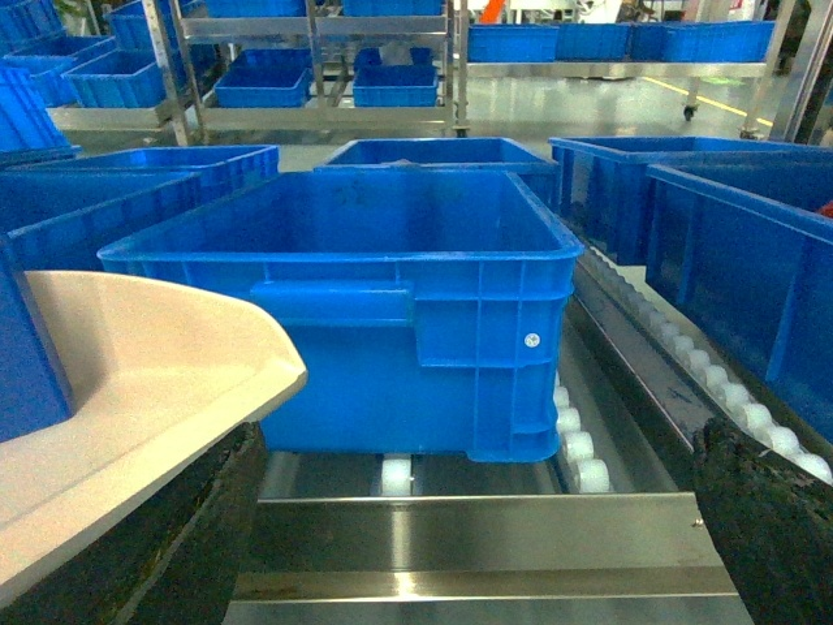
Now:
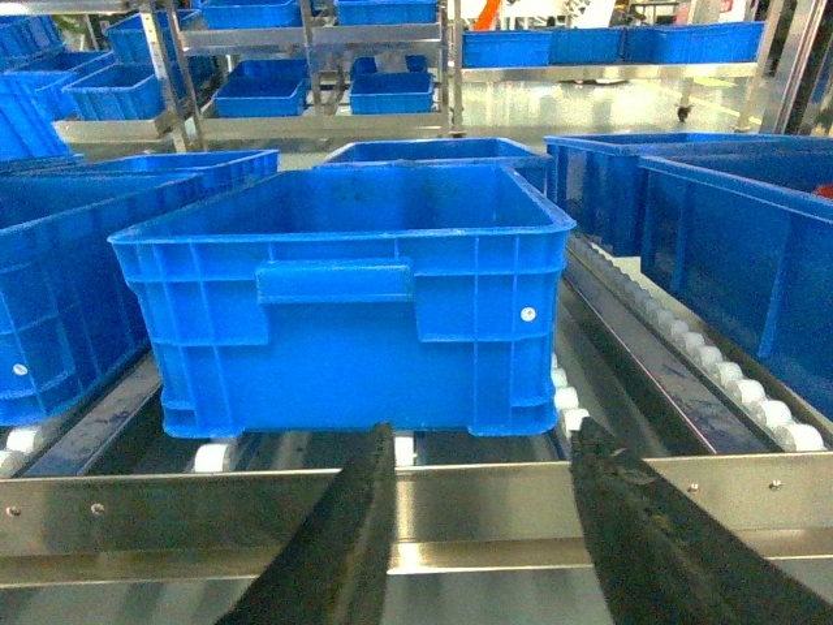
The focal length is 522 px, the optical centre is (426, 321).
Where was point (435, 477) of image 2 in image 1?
[431, 507]
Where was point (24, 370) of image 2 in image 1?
hidden
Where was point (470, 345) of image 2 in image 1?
[471, 371]
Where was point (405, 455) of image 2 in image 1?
[402, 478]
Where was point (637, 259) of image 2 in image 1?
[642, 269]
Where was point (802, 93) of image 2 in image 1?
[815, 98]
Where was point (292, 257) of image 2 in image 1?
[288, 277]
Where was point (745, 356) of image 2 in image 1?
[750, 375]
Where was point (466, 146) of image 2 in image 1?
[471, 147]
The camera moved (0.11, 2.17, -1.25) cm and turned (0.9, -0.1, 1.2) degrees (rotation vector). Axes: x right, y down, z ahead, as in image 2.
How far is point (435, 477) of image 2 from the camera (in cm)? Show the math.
Match in image 1: (431, 507)
Lens distortion: small
With the camera's turn undone = (431, 507) rotated by (-0.9, 0.1, -1.2) degrees = (436, 516)
Shift in y = 516 - 477 = 39 px
Pixels from centre = 516 - 321 = 195 px
Depth = (focal length · move down - pixels from centre · move ahead) / shift = (522 · 2.17 - 195 · (-1.25)) / 39 = (1132.74 - (-243.75)) / 39 = 1376.49 / 39 = 35.3 cm
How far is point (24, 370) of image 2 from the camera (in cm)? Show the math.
Match in image 1: hidden, so can't triangulate
Depth ≈ 42.3 cm
